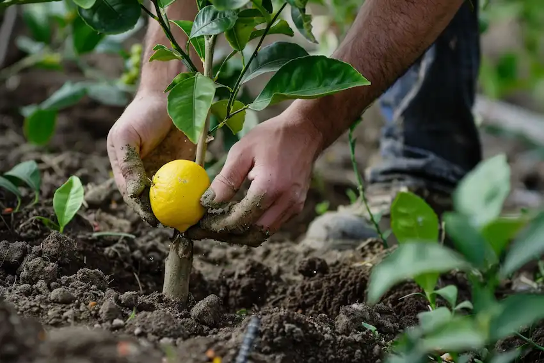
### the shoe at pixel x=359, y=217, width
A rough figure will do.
9 centimeters.

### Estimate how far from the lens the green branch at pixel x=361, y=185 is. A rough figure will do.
125 centimeters.

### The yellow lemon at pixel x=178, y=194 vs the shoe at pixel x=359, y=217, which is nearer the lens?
The yellow lemon.

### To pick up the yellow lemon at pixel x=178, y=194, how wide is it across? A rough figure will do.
7 centimeters.

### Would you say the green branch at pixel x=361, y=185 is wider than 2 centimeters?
No.

